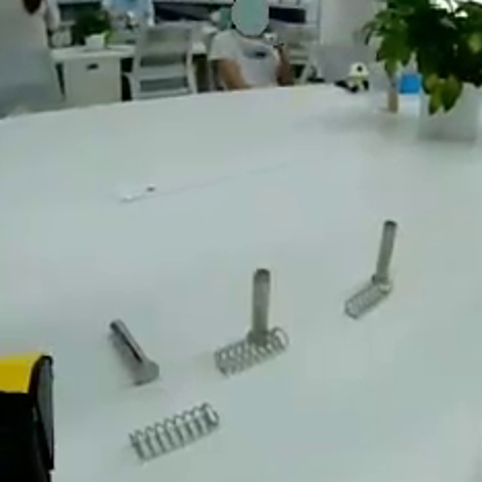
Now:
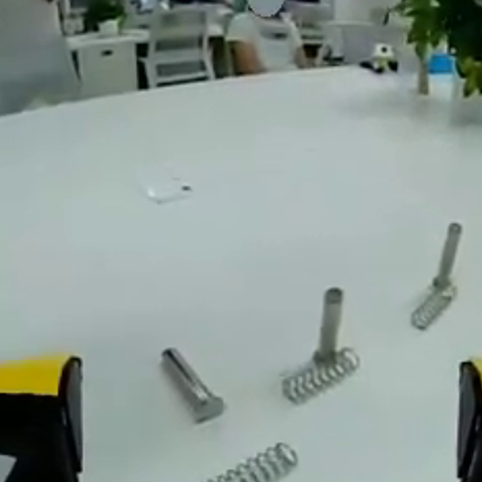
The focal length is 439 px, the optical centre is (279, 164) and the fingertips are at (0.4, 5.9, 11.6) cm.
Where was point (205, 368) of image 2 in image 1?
[147, 340]
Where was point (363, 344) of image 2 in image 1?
[293, 326]
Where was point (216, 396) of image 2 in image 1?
[153, 362]
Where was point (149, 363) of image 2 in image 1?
[98, 334]
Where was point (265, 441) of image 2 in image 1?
[192, 402]
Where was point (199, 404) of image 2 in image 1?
[138, 370]
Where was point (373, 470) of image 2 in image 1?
[292, 436]
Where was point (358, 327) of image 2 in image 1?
[290, 311]
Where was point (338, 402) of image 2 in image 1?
[267, 375]
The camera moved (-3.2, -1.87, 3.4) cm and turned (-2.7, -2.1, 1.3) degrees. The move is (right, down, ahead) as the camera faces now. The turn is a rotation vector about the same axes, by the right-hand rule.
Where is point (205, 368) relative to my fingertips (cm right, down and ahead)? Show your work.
Match in image 1: (147, 340)
Lens distortion: significant, but it mostly cancels in the depth
Without the rotation = (147, 340) rotated by (2.7, 2.1, -1.3) degrees = (170, 317)
Shift in y = 317 - 368 = -51 px
Pixels from centre = 317 - 164 = 153 px
Depth = (focal length × move down - pixels from centre × move ahead) / shift = (439 × (-1.87) - 153 × 3.4) / (-51) = (-820.93 - 520.2) / (-51) = -1341.13 / (-51) = 26.3 cm
Right of the camera ≈ -4.9 cm
Down from the camera ≈ 13.4 cm
From the fingertips = (right, down, depth) - fingertips = (-4.9, 13.4, 26.3) - (0.4, 5.9, 11.6) = (-5.3, 7.5, 14.7) cm
If I closed now, would that point be between the fingertips? no
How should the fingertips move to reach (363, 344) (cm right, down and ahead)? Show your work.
Match in image 1: (293, 326)
Lens distortion: too large to triangulate
Estimated depth ≈ 28.6 cm
Right of the camera ≈ 5.9 cm
Down from the camera ≈ 12.7 cm
From the fingertips = (right, down, depth) - fingertips = (5.9, 12.7, 28.6) - (0.4, 5.9, 11.6) = (5.5, 6.8, 17.0) cm
If I closed now, would that point be between the fingertips? no
